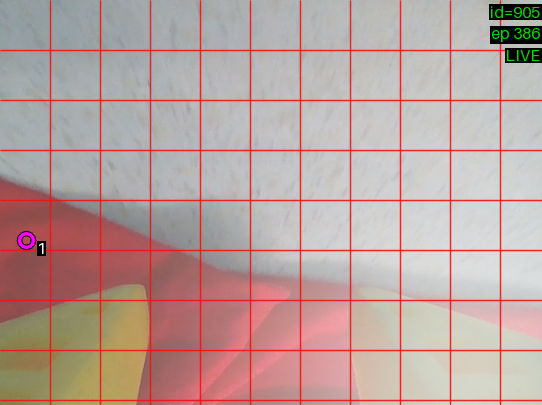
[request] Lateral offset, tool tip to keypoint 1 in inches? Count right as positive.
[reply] -3.8
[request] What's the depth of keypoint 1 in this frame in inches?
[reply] 7.5
